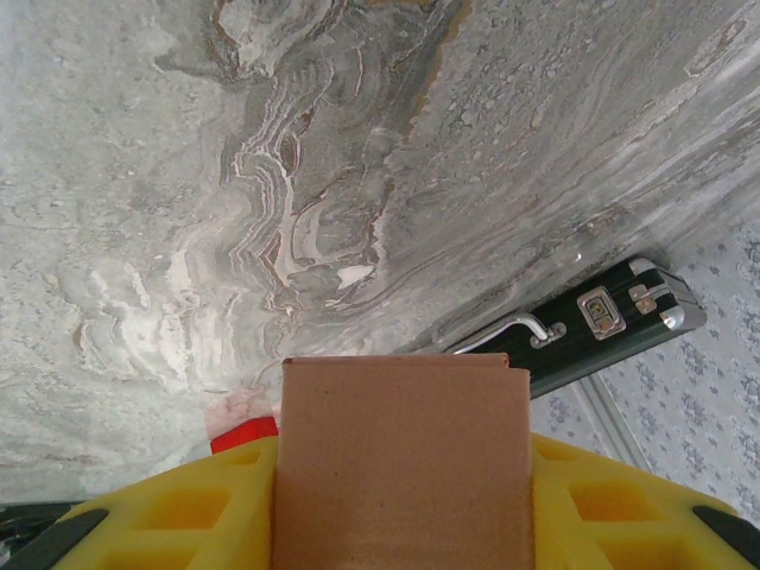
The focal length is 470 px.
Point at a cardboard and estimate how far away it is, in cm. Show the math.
Pixel: (405, 463)
Edge pixels: (279, 461), (530, 461)
Size in the image = 530 - 279 = 251 px
Real size ≈ 3.8 cm
Distance = focal length * real size / size in the image = 470 * 3.8 / 251 = 7.1 cm
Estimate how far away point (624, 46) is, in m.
0.139
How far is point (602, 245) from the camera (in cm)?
32.6
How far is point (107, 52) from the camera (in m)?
0.086
